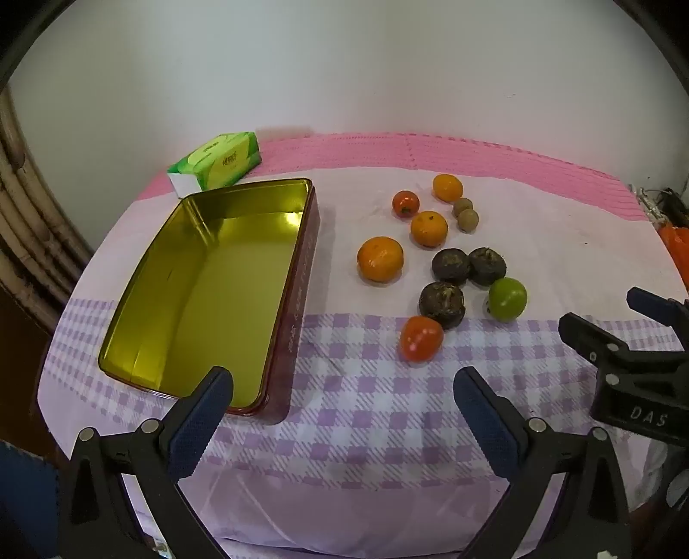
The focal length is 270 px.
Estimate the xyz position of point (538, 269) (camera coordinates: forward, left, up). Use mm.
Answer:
(232, -212, 25)

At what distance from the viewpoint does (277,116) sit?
16.62 inches

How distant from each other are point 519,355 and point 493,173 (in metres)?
0.304

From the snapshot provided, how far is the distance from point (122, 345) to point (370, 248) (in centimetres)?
24.4

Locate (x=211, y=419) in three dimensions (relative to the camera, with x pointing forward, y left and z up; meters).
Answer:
(0.080, 0.048, -0.047)

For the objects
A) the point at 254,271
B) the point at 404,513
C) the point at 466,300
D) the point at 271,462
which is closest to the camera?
the point at 404,513

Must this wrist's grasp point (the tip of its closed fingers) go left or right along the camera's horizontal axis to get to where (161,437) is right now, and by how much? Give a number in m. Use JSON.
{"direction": "left", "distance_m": 0.054}

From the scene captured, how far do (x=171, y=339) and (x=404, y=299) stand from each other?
224mm

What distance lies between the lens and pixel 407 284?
0.767ft

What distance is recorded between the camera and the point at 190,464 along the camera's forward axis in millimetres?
62

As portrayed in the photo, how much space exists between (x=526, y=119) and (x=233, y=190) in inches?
21.48

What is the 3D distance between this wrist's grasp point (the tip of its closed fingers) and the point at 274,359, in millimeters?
46

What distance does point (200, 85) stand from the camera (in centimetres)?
34.7

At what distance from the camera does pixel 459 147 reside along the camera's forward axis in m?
0.395

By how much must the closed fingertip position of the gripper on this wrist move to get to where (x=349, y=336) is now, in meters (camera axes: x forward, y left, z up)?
(0.077, -0.005, -0.001)

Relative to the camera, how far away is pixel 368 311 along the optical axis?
0.221 metres

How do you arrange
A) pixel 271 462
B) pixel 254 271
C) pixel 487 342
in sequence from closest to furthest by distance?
pixel 271 462
pixel 487 342
pixel 254 271

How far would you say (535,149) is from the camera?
0.391 metres

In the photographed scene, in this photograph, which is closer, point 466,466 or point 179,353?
point 466,466

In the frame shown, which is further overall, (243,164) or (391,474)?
(243,164)

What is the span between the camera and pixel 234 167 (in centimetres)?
35.7

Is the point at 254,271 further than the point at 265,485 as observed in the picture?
Yes

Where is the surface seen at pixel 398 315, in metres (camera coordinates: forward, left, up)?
(0.216, -0.046, -0.019)

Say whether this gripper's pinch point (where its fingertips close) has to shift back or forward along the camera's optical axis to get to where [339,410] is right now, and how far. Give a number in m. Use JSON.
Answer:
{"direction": "forward", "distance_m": 0.044}

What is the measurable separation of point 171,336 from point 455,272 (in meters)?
0.272

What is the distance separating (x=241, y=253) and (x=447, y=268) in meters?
0.210

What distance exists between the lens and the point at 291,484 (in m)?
0.144
